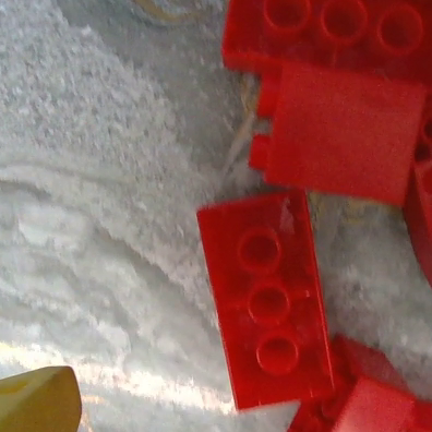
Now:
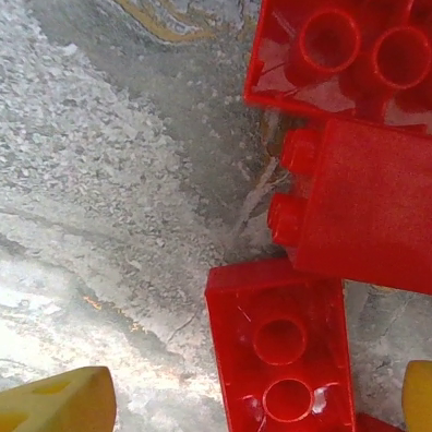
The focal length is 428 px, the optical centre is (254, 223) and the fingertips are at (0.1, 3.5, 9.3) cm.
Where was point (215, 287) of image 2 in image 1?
[203, 207]
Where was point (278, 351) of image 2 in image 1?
[259, 263]
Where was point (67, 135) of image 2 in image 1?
[84, 100]
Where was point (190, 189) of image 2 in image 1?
[184, 140]
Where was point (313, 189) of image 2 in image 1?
[277, 120]
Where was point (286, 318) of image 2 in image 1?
[264, 234]
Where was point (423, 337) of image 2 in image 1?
[387, 263]
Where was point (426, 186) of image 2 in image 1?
[365, 113]
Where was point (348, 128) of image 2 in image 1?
[301, 71]
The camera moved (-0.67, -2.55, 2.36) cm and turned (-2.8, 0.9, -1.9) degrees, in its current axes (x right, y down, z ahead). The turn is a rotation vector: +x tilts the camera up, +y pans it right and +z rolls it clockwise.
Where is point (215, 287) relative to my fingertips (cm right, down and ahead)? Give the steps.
In image 1: (203, 207)
Lens distortion: small
Without the rotation = (203, 207) rotated by (2.8, -0.9, 1.9) degrees = (197, 184)
Disparity in y = 184 - 287 = -103 px
Pixels from centre = 184 - 223 = -39 px
Depth = (focal length * move down - pixels from centre * move ahead) / disparity = (428 * (-2.55) - (-39) * 2.36) / (-103) = (-1091.4 - (-92.04)) / (-103) = -999.36 / (-103) = 9.7 cm
Right of the camera = (x - centre x) * depth / focal length = (215 - 254) * 9.7 / 428 = -0.9 cm
Down from the camera = (y - centre y) * depth / focal length = (287 - 223) * 9.7 / 428 = 1.5 cm
Offset = (right, down, depth) - fingertips = (-0.9, 1.5, 9.7) - (0.1, 3.5, 9.3) = (-1.0, -2.0, 0.4) cm
Is that point where the fingertips would close? maybe
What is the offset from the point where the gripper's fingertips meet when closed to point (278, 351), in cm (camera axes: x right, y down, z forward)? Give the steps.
In image 1: (259, 263)
Lens distortion: small
Without the rotation = (259, 263) rotated by (2.8, -0.9, 1.9) degrees = (251, 242)
Disparity in y = 242 - 351 = -109 px
Pixels from centre = 242 - 223 = 19 px
Depth = (focal length * move down - pixels from centre * move ahead) / disparity = (428 * (-2.55) - 19 * 2.36) / (-109) = (-1091.4 - 44.84) / (-109) = -1136.24 / (-109) = 10.4 cm
Right of the camera = (x - centre x) * depth / focal length = (278 - 254) * 10.4 / 428 = 0.6 cm
Down from the camera = (y - centre y) * depth / focal length = (351 - 223) * 10.4 / 428 = 3.1 cm
Offset = (right, down, depth) - fingertips = (0.6, 3.1, 10.4) - (0.1, 3.5, 9.3) = (0.5, -0.4, 1.1) cm
Is that point where the fingertips would close? maybe
